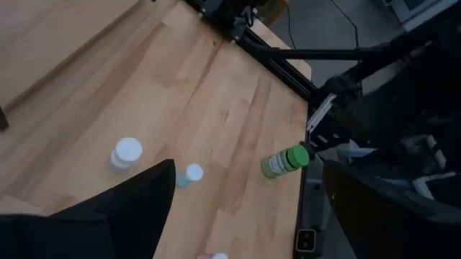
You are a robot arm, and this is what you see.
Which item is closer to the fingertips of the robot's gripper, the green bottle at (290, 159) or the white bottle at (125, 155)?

white bottle

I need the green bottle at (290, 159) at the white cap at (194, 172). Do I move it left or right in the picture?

left

